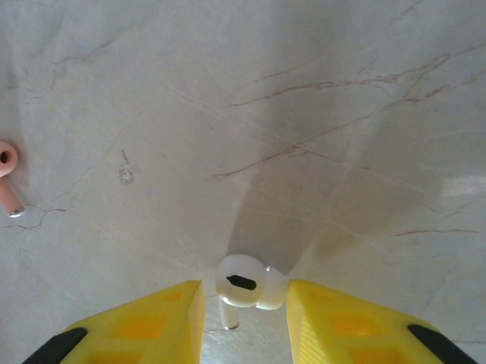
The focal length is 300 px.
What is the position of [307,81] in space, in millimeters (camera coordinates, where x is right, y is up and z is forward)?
(16, 24, 71)

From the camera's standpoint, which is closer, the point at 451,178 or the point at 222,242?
the point at 451,178

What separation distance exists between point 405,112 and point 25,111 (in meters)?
0.116

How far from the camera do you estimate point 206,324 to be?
116 mm

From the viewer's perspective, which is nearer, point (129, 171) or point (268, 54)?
point (268, 54)

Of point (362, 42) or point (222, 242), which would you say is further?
point (222, 242)

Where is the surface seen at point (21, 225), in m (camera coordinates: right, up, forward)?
(-0.094, -0.018, 0.128)

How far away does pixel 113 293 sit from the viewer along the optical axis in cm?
12.7

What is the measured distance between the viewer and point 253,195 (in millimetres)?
87

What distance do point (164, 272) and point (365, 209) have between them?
2.95 inches

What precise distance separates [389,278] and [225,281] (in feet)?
0.154

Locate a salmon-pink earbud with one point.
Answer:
(9, 200)

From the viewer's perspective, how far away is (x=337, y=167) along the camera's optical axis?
0.076 m

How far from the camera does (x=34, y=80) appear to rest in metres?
0.095

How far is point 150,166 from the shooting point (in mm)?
95

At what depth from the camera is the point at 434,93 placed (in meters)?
0.064

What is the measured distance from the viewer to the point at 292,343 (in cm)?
8.5

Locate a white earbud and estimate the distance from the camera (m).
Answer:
(247, 282), 0.088 m
